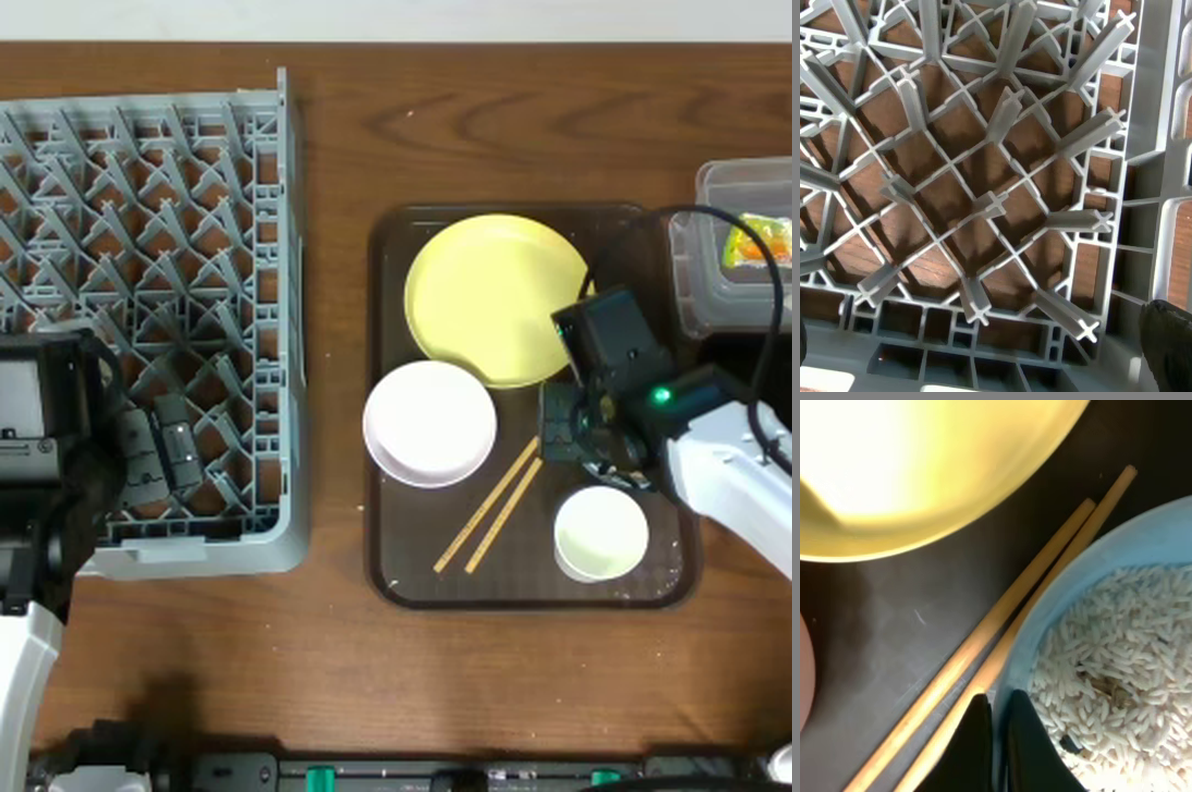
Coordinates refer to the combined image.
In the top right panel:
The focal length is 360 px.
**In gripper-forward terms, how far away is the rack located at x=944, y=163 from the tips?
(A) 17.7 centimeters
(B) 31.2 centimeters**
(A) 17.7 centimeters

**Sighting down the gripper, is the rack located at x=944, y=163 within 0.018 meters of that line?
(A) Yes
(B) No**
(B) No

